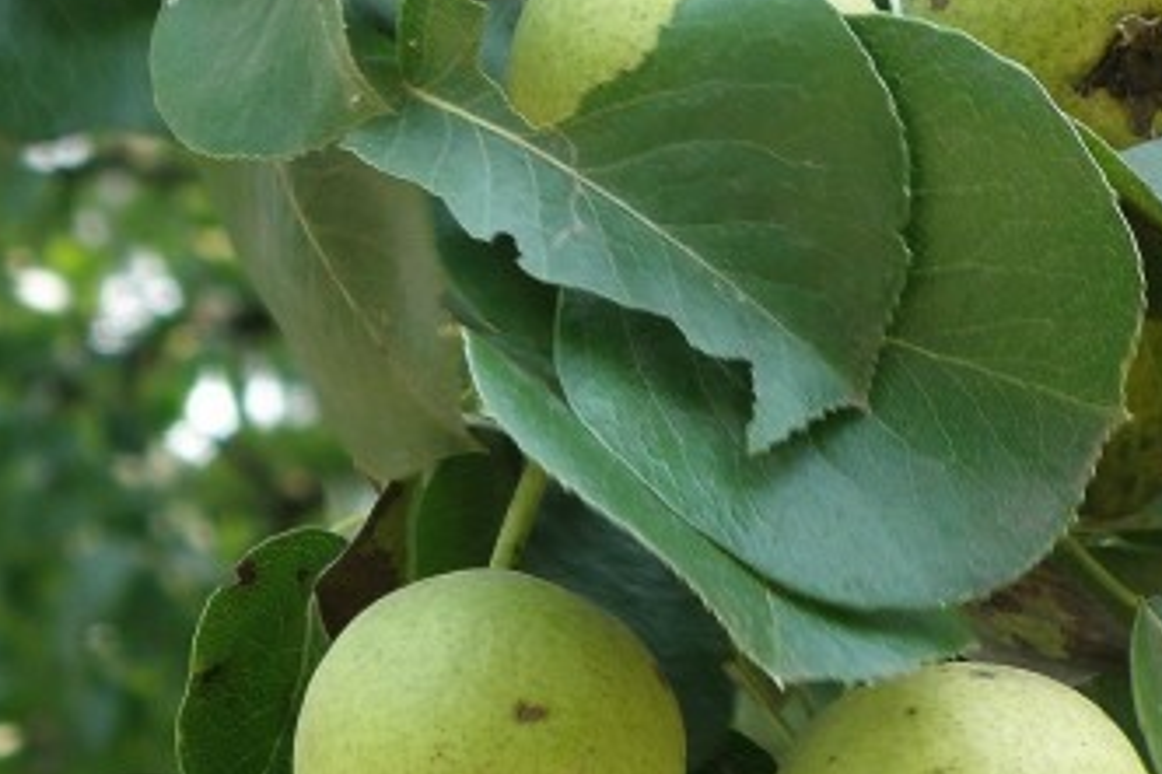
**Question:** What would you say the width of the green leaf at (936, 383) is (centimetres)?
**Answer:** 4.7 cm

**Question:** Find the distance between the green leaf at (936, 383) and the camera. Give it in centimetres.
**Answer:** 42.8 cm

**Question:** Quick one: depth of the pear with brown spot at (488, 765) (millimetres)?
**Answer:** 402 mm

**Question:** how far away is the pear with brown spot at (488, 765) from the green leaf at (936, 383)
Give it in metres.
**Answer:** 0.055 m

